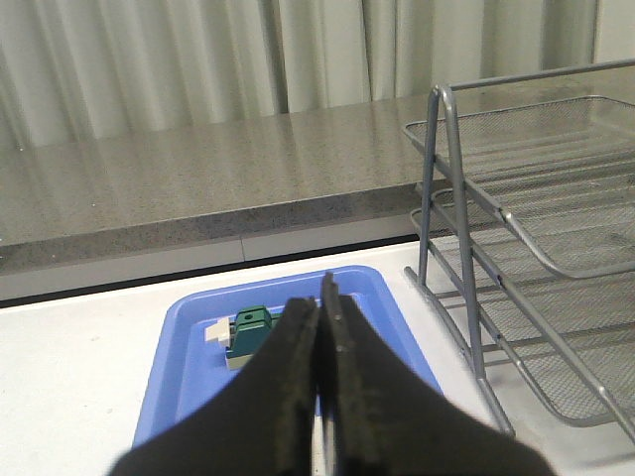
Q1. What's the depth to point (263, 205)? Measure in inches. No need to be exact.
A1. Looks like 27 inches.

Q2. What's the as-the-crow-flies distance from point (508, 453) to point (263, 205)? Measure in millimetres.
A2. Somewhere around 643 millimetres.

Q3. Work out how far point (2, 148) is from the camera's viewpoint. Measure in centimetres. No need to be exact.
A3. Maybe 124 centimetres.

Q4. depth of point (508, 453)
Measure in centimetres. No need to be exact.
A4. 6 centimetres, roughly.

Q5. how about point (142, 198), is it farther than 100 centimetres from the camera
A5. No.

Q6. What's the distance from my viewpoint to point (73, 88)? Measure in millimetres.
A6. Around 1196 millimetres.

